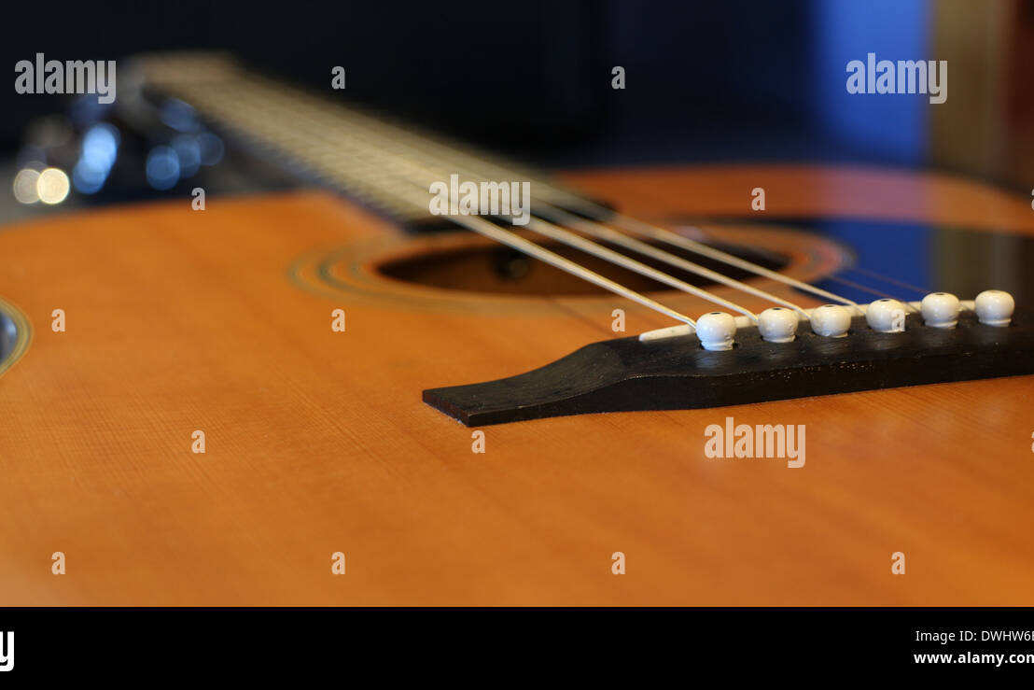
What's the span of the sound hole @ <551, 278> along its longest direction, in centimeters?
9.7 centimeters.
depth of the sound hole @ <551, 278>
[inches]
The sound hole @ <551, 278> sits about 19.9 inches away.
